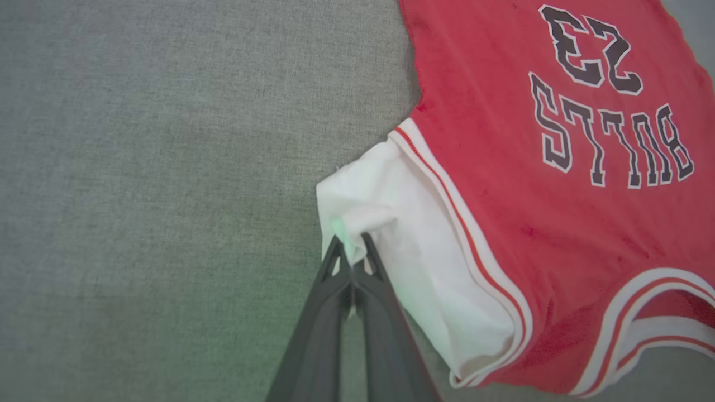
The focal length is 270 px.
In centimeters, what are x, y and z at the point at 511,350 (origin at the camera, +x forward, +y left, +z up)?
(12.7, -7.4, -7.5)

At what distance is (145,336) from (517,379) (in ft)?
0.600

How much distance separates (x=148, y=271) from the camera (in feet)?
0.404

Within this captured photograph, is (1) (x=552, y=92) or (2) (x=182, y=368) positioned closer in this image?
(2) (x=182, y=368)

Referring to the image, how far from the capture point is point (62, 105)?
0.136 meters

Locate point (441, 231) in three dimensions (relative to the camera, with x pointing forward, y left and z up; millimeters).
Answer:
(140, -44, -20)

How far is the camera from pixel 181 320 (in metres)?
0.121

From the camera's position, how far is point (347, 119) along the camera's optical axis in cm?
15.4

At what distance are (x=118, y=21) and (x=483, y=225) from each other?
23.8cm

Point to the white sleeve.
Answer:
[391, 217]

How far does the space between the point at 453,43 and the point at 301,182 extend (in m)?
0.133

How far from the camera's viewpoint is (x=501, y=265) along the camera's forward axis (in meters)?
0.138

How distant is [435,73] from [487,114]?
0.133 feet

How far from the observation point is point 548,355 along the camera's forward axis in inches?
5.66

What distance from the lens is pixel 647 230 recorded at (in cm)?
17.1

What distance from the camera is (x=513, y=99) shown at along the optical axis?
6.86 inches
